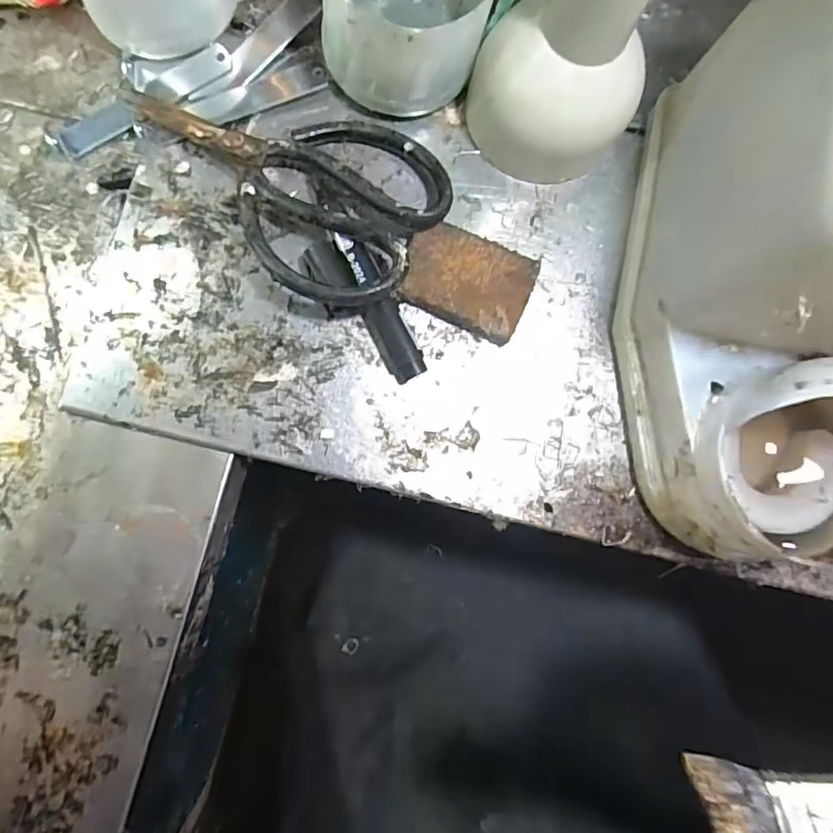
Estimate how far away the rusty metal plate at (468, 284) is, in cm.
30.1
